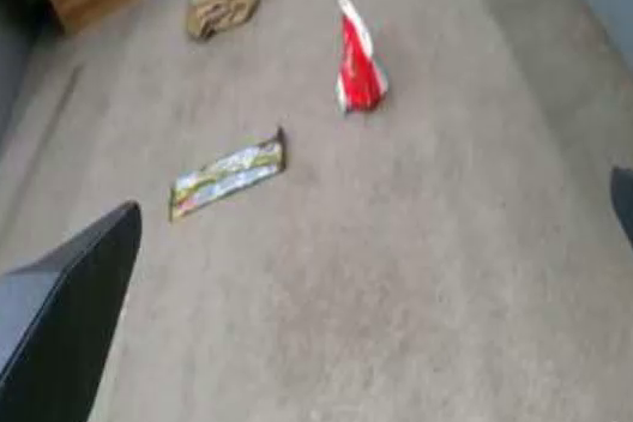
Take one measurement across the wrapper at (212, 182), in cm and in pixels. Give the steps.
Physical size ≈ 20.2 cm
Edge pixels: (169, 204), (284, 148)
Size in pixels = √((284 − 169)² + (204 − 148)²) = 128 px
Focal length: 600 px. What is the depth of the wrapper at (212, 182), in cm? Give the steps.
Depth = focal length × physical size ÷ size in pixels = 600 × 20.2 ÷ 128 = 94.7 cm
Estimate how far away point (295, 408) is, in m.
0.621
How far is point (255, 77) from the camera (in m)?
1.117
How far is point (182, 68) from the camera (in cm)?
127.8
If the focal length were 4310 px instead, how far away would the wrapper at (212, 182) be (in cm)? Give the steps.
Depth = focal length × physical size ÷ size in pixels = 4310 × 20.2 ÷ 128 = 680.2 cm
